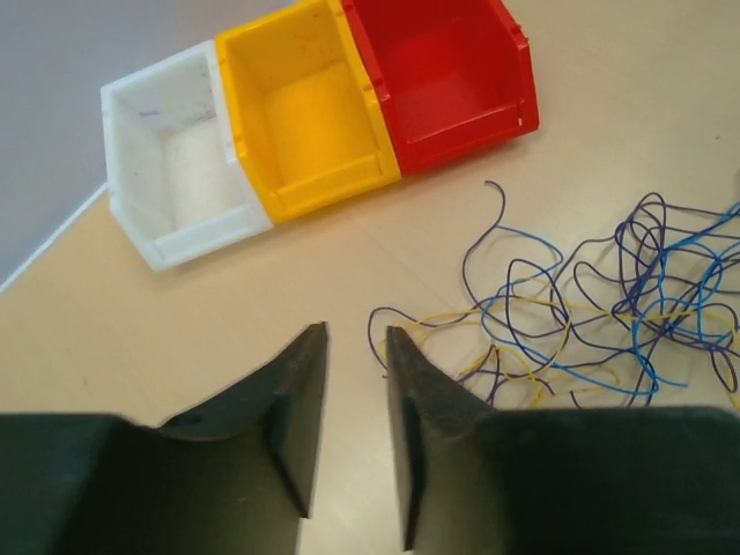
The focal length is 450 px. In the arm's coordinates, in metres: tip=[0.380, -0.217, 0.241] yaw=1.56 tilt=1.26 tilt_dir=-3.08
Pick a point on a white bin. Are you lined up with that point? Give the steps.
White bin: at (183, 197)
Going straight down, the gripper lands at: (431, 403)
Error right in the image ≈ -0.242 m
Error up in the image ≈ 0.209 m
Image right, in the arm's axes = (cos(yaw), sin(yaw)) = (cos(1.56), sin(1.56)) = (0.011, 1.000)
Image up, in the arm's axes = (-sin(yaw), cos(yaw)) = (-1.000, 0.011)
Move = error right × image right + error up × image up = -0.242 × (0.011, 1.000) + 0.209 × (-1.000, 0.011) = (-0.212, -0.240) m
Goal = tip + move = (0.380, -0.217) + (-0.212, -0.240) = (0.168, -0.457) m
Length of the move = √((-0.212)² + (-0.240)²) = 0.320 m
Lined up (within 0.02 m)? 0.320 ≥ 0.02, so no
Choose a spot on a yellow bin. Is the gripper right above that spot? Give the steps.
Yellow bin: at (312, 141)
Going straight down, the gripper lands at: (431, 403)
Error right in the image ≈ -0.102 m
Error up in the image ≈ 0.250 m
Image right, in the arm's axes = (cos(yaw), sin(yaw)) = (cos(1.56), sin(1.56)) = (0.011, 1.000)
Image up, in the arm's axes = (-sin(yaw), cos(yaw)) = (-1.000, 0.011)
Move = error right × image right + error up × image up = -0.102 × (0.011, 1.000) + 0.250 × (-1.000, 0.011) = (-0.251, -0.099) m
Goal = tip + move = (0.380, -0.217) + (-0.251, -0.099) = (0.129, -0.316) m
Length of the move = √((-0.251)² + (-0.099)²) = 0.270 m
Lined up (within 0.02 m)? 0.270 ≥ 0.02, so no
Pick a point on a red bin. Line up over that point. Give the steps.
Red bin: at (448, 63)
Going straight down, the gripper lands at: (431, 403)
Error right in the image ≈ 0.035 m
Error up in the image ≈ 0.317 m
Image right, in the arm's axes = (cos(yaw), sin(yaw)) = (cos(1.56), sin(1.56)) = (0.011, 1.000)
Image up, in the arm's axes = (-sin(yaw), cos(yaw)) = (-1.000, 0.011)
Move = error right × image right + error up × image up = 0.035 × (0.011, 1.000) + 0.317 × (-1.000, 0.011) = (-0.317, 0.038) m
Goal = tip + move = (0.380, -0.217) + (-0.317, 0.038) = (0.063, -0.179) m
Length of the move = √((-0.317)² + 0.038²) = 0.319 m
Lined up to begin with (within 0.02 m)? 0.319 ≥ 0.02, so no
